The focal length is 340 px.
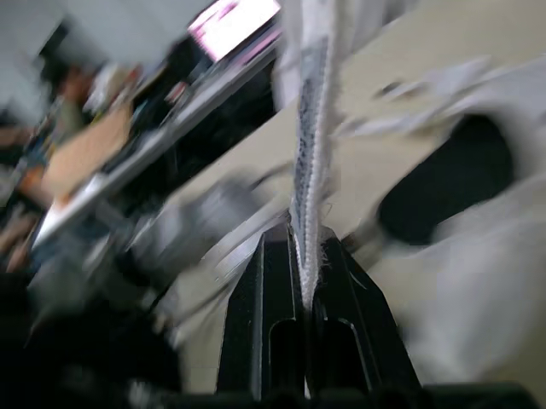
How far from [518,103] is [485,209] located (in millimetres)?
78

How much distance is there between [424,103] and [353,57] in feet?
0.87

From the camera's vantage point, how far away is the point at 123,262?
1.130 ft

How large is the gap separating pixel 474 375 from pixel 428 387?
175 millimetres

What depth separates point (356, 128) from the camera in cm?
42.6

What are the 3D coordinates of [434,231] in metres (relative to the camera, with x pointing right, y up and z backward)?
(0.120, -0.019, -0.246)

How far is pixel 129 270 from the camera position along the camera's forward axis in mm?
345

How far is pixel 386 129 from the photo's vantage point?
38.3cm

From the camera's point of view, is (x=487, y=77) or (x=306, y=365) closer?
(x=306, y=365)

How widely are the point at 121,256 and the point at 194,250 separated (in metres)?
0.10

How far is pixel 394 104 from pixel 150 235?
325 mm

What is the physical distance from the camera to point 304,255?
71mm

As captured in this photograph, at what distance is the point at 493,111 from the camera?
0.803ft

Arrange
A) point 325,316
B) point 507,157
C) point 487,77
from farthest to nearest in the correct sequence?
point 487,77, point 507,157, point 325,316

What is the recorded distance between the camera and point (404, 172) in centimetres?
32.5

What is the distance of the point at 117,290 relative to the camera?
0.35 meters

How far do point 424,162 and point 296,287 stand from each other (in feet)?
0.88

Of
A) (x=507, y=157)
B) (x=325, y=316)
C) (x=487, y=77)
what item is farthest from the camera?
(x=487, y=77)

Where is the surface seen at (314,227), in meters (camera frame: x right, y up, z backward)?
(0.009, -0.005, -0.070)

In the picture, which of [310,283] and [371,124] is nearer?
[310,283]

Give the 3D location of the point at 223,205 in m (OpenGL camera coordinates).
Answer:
(-0.041, 0.000, -0.274)

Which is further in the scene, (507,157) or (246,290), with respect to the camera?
(507,157)

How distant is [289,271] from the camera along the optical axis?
0.229 ft
